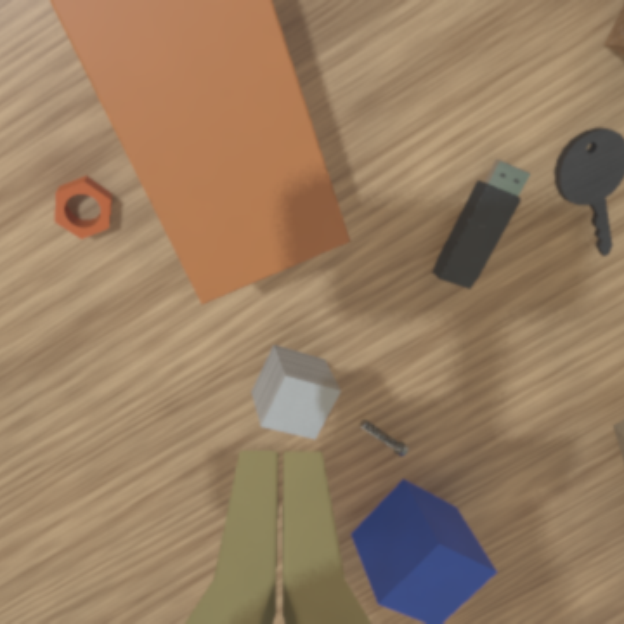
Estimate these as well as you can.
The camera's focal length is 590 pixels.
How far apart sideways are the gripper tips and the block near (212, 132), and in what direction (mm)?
15mm left.
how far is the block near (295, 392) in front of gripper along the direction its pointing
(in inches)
3.3in.
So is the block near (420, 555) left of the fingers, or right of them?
Right.
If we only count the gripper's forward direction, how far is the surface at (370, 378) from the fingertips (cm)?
11.4cm.
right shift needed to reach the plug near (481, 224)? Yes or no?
Yes.
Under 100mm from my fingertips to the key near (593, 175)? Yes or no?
No.
